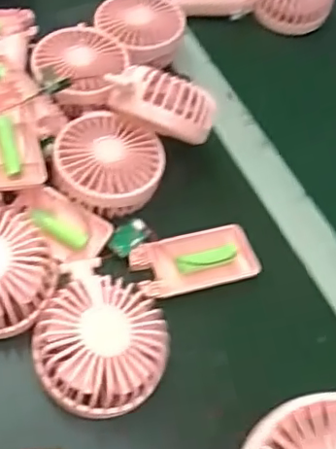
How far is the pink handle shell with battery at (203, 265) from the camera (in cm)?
44.4
